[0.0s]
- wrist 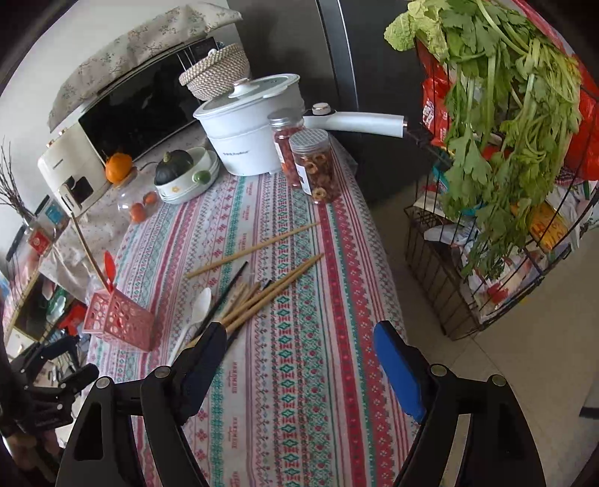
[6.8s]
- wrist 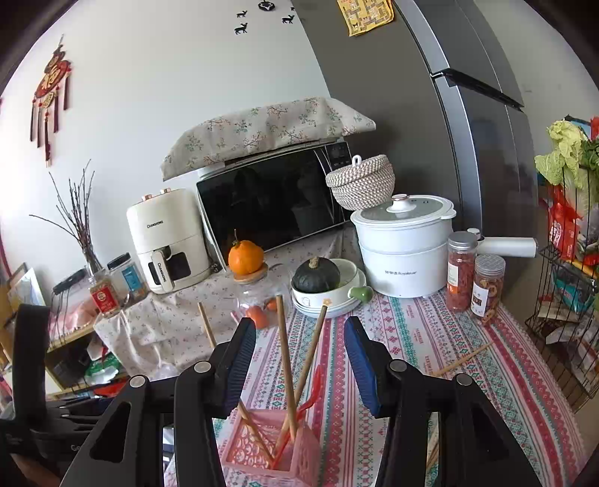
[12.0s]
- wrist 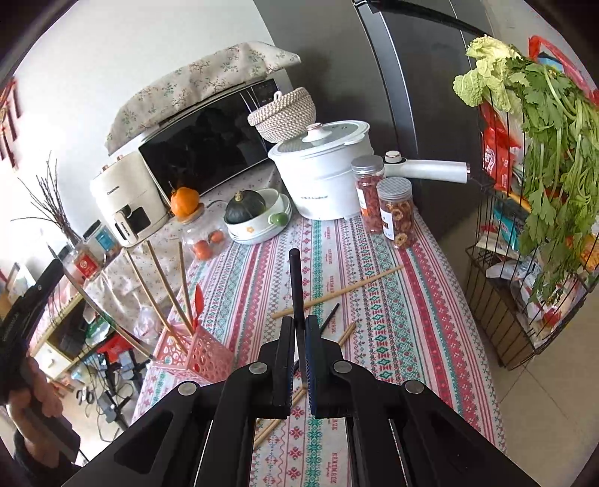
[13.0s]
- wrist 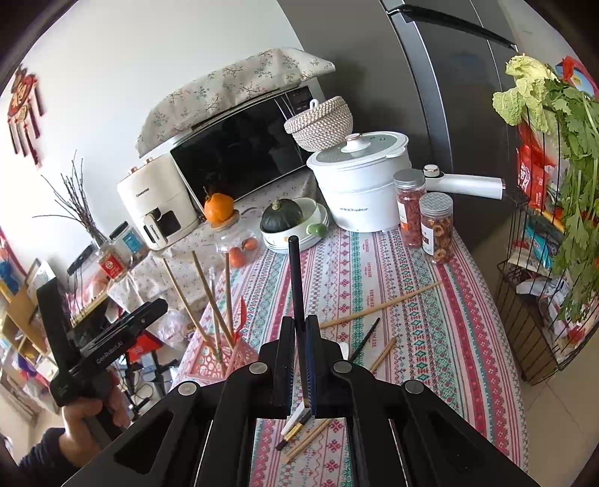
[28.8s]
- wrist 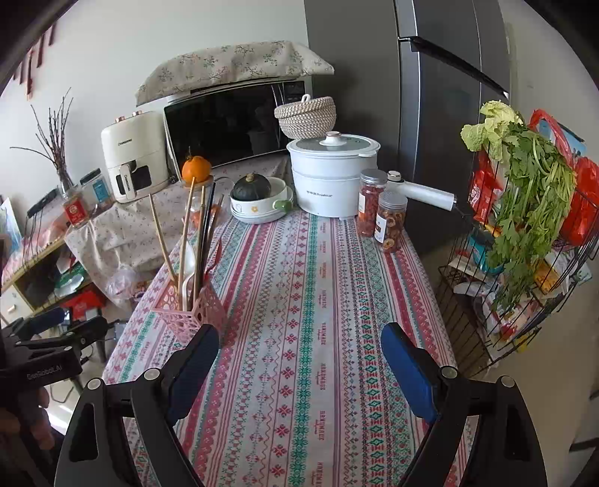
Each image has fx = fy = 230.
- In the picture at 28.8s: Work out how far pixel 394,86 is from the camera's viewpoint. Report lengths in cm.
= 48.5
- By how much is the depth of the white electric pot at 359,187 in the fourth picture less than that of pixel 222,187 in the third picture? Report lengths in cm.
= 26.5
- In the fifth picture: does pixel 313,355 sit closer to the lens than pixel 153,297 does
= Yes.
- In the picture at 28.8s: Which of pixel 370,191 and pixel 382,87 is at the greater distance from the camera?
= pixel 382,87
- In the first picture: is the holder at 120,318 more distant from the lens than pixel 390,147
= No.
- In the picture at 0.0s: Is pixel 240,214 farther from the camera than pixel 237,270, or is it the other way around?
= pixel 240,214
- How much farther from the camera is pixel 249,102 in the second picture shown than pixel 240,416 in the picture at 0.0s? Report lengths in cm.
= 54.0
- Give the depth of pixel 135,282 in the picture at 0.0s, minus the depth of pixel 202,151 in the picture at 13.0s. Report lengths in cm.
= -16.7
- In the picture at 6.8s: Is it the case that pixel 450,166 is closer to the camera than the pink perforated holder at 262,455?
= No.
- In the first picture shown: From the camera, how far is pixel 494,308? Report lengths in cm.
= 25.8
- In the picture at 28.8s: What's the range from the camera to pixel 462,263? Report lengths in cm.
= 46.6
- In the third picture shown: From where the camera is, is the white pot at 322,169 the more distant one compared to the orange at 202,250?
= No.
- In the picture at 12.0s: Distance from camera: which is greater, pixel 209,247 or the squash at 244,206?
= pixel 209,247
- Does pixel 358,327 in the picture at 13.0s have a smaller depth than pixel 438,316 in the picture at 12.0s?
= No.
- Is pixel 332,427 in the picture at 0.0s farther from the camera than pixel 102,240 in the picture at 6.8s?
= No.
